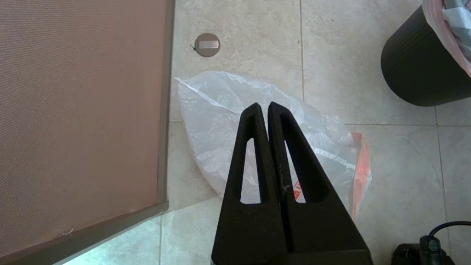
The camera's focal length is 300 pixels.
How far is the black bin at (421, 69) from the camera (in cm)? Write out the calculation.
Real span ≈ 18.0 cm
Edges: (394, 33), (447, 102)
Span in the image = √((447 - 394)² + (102 - 33)²) = 87 px
Depth = focal length · real span / span in the image = 300 · 18.0 / 87 = 62.1 cm
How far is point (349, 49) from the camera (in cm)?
71.9
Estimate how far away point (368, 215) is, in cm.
64.5
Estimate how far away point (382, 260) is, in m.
0.632
